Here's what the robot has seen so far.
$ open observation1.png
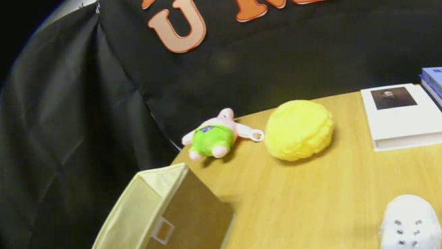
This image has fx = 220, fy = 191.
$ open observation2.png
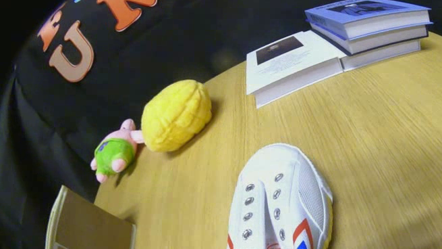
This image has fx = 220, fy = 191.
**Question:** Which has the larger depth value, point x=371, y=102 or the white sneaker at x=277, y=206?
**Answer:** Point x=371, y=102, it's more distant.

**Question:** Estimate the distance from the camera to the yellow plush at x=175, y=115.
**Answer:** 15.8 inches, roughly.

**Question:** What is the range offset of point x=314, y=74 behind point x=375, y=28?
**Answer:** I'd say 3.4 inches.

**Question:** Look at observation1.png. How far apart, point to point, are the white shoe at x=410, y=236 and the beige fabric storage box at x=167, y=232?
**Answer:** Just about 13.3 inches.

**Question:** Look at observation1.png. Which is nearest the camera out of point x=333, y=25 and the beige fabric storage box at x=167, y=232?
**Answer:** The beige fabric storage box at x=167, y=232 is the nearer one.

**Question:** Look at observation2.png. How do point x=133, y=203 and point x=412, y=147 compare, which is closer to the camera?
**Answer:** Pretty sure it's point x=412, y=147.

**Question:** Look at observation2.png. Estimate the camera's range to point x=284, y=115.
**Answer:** 12.5 inches.

